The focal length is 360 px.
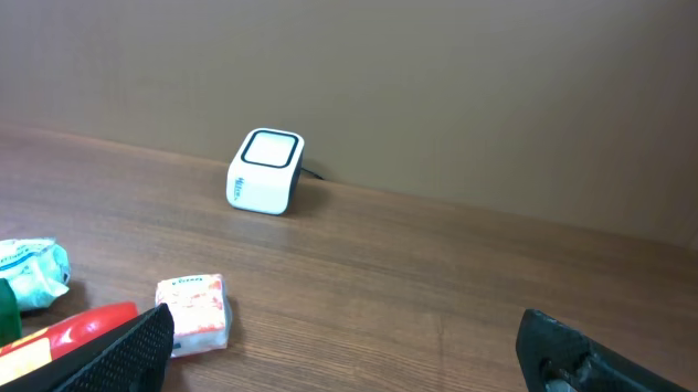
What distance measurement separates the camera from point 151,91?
623 millimetres

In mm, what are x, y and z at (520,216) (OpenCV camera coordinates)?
(303, 37, 633)

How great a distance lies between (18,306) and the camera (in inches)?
10.96

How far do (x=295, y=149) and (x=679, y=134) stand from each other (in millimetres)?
581

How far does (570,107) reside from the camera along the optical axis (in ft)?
1.79

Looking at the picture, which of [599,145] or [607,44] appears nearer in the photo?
[607,44]

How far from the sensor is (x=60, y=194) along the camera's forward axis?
480 millimetres

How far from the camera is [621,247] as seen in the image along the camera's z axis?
57.6 cm

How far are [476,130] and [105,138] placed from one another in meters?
0.68

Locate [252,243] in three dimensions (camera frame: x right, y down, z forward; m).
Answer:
(-0.120, 0.059, 0.444)

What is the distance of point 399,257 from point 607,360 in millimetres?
399

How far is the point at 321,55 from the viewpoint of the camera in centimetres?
56.2

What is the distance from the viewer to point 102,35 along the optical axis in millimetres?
592

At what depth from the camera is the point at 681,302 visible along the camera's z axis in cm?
46.5

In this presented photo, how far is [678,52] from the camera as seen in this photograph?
498mm

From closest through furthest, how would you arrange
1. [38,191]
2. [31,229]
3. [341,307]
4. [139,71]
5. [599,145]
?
[341,307], [31,229], [38,191], [599,145], [139,71]

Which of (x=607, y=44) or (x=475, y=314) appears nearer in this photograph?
(x=475, y=314)

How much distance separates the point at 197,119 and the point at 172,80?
0.07m

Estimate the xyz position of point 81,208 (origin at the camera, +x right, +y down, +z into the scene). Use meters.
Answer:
(-0.347, 0.016, 0.457)

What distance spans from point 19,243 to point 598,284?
64.4 cm

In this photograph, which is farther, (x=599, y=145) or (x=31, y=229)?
(x=599, y=145)

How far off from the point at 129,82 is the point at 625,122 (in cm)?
81.6

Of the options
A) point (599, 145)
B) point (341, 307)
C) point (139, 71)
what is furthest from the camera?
point (139, 71)
